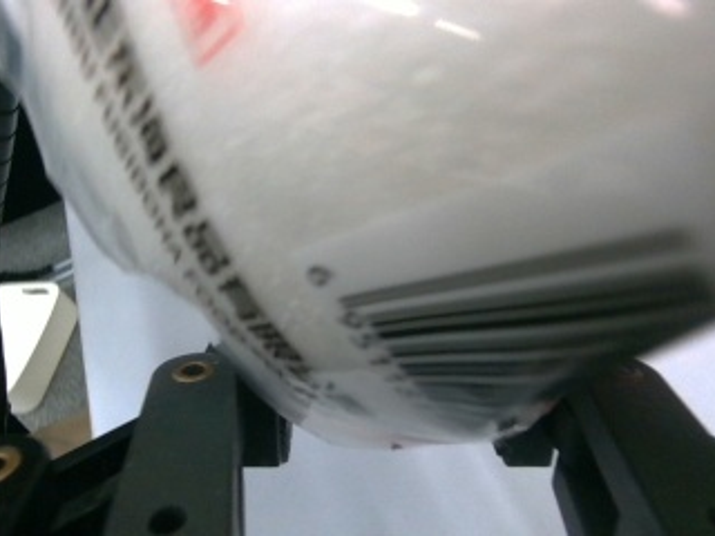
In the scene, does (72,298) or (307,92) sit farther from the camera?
(72,298)

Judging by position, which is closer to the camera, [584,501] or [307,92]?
[307,92]

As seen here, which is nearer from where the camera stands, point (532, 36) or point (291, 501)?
point (532, 36)

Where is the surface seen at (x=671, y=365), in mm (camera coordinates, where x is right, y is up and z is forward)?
(103, -32, 163)

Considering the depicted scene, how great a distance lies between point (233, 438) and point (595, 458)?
0.047 meters

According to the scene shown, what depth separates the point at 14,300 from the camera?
3.460 feet

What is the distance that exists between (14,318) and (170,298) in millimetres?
1044

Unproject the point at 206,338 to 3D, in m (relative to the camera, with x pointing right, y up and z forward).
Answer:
(-0.064, -0.030, 0.203)

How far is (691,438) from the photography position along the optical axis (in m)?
0.062

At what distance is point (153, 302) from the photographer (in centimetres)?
22.0

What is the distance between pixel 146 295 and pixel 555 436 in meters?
0.197

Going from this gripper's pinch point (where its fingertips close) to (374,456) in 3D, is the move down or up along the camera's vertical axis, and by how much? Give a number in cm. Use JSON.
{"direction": "down", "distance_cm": 5.7}

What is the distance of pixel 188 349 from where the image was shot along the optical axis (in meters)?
0.201

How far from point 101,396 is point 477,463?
0.149 m

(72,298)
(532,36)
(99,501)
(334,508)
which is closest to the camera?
(532,36)

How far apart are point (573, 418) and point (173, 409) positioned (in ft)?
0.185

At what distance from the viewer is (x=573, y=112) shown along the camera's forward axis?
0.038m

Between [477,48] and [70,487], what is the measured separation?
7.1 centimetres

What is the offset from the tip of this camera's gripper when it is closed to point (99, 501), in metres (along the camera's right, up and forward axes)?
(-0.038, -0.024, -0.050)

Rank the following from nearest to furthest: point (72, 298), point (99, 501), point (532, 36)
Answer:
point (532, 36)
point (99, 501)
point (72, 298)

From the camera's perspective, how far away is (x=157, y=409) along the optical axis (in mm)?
65

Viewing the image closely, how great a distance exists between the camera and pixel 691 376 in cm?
16.0

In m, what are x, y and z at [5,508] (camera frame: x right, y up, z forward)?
(-0.038, -0.026, 0.051)

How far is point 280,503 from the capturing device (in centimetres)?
15.9

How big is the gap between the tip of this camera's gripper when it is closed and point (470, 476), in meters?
0.079

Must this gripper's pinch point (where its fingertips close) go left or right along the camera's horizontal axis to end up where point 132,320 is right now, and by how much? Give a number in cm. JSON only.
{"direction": "left", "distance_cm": 10.6}

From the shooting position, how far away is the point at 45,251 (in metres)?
1.208
